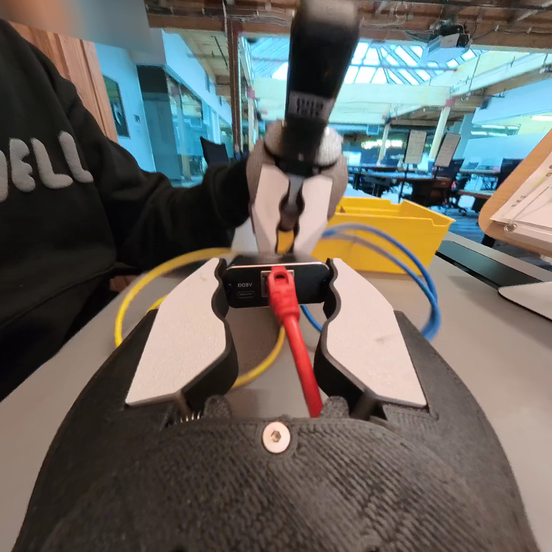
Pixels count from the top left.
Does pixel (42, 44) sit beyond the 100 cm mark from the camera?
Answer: no
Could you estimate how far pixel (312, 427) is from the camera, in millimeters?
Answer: About 52 mm from the camera.
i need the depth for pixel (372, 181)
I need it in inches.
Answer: 143.8 in or so.
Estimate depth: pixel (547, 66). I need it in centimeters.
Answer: That's 466.0 cm.
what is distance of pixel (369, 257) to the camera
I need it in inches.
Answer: Maybe 16.0 in.
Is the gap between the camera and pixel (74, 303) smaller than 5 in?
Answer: no
